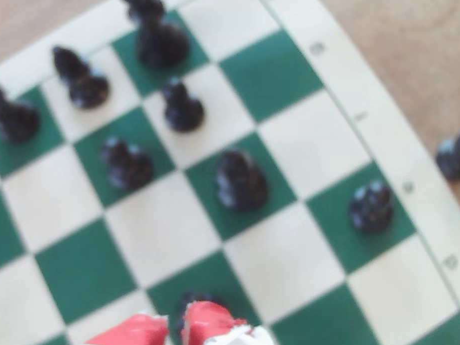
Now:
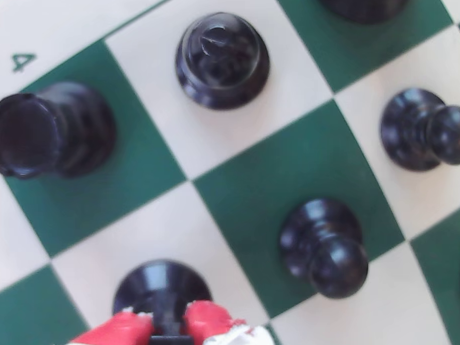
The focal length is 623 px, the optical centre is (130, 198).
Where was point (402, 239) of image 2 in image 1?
[177, 170]
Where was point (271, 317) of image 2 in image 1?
[104, 211]
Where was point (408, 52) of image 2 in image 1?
[184, 79]
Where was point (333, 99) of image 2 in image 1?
[142, 104]
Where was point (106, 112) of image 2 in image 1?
[36, 112]
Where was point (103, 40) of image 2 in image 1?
[40, 84]
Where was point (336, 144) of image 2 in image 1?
[142, 124]
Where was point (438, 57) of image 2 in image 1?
[202, 79]
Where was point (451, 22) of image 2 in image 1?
[212, 62]
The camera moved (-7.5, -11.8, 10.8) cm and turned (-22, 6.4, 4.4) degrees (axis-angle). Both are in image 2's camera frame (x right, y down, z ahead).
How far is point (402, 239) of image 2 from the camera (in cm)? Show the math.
Same point in image 1: (177, 170)
Lens distortion: too large to triangulate
Depth by eye ~ 12.9 cm
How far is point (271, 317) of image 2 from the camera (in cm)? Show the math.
Same point in image 1: (104, 211)
Lens distortion: too large to triangulate
Depth by eye ~ 13.6 cm
